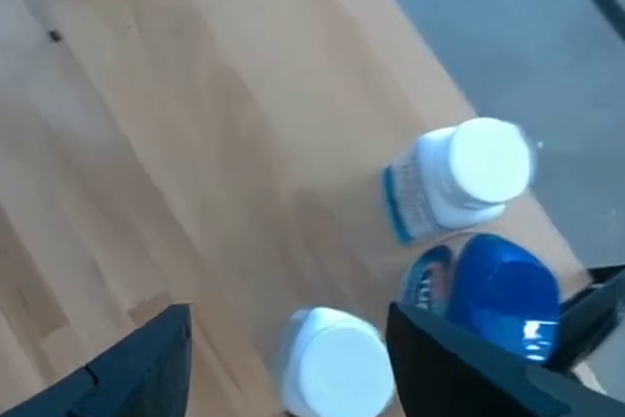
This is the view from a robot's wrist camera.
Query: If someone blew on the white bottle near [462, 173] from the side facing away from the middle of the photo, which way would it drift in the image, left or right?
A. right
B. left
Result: B
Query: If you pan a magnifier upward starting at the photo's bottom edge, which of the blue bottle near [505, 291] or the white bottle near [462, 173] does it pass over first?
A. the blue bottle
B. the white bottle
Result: A
